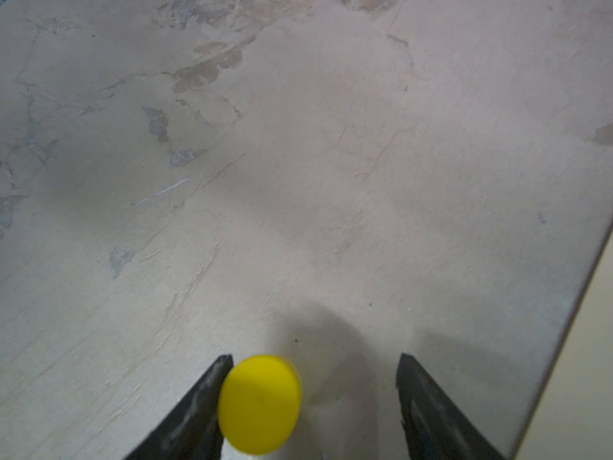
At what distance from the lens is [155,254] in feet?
0.50

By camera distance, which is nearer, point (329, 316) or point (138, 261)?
point (329, 316)

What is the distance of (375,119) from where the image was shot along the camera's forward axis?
0.15 meters

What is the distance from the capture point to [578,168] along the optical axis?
0.401ft

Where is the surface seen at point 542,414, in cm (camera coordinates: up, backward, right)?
(-6.5, -9.6, 9.0)

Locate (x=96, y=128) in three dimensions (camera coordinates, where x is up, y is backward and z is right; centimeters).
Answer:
(7.2, -20.1, -15.9)

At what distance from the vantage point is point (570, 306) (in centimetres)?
10.5

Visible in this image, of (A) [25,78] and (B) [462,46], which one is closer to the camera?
(B) [462,46]

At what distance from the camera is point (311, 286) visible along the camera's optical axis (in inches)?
5.09

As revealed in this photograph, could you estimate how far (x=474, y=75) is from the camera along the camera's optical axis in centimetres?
15.2

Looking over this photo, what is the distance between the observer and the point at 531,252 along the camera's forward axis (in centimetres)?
11.4

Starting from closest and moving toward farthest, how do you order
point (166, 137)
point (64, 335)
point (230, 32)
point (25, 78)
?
point (64, 335)
point (166, 137)
point (230, 32)
point (25, 78)

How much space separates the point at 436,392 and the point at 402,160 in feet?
0.35

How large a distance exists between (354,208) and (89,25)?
0.31 meters

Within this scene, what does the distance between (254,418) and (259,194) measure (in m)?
0.10

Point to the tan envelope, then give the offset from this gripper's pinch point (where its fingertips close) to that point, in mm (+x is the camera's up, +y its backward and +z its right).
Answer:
[608, 339], offset (9, -4, 118)

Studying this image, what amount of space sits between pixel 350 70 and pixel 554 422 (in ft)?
0.64

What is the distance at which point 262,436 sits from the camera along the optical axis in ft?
0.24
